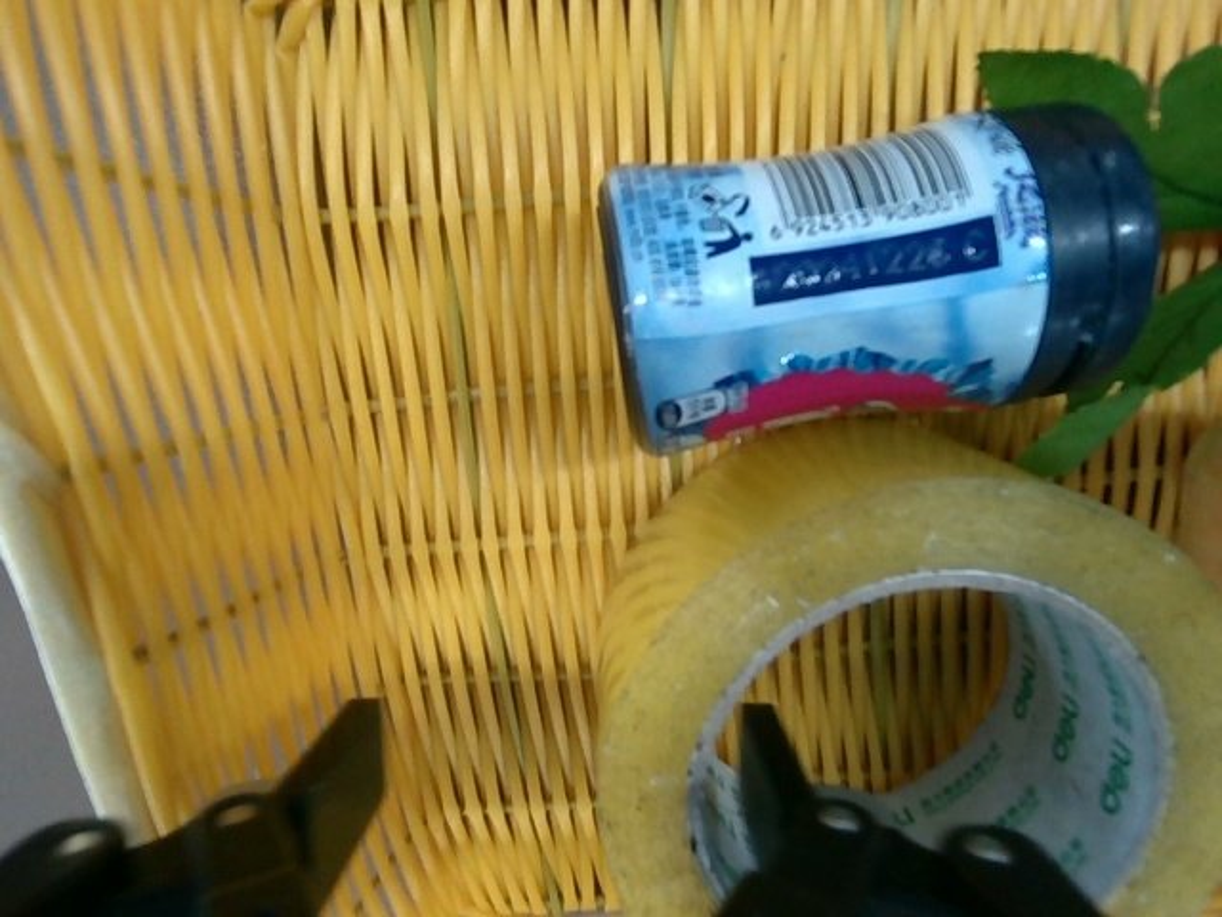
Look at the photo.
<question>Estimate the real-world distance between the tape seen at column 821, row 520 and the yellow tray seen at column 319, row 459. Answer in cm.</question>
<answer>10.3 centimeters</answer>
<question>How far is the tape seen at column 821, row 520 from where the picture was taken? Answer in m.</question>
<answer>0.112 meters</answer>
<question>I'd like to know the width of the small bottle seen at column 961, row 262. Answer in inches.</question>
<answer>1.6 inches</answer>
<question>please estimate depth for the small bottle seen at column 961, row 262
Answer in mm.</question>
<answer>104 millimeters</answer>
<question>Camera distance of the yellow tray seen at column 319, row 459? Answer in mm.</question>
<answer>155 millimeters</answer>
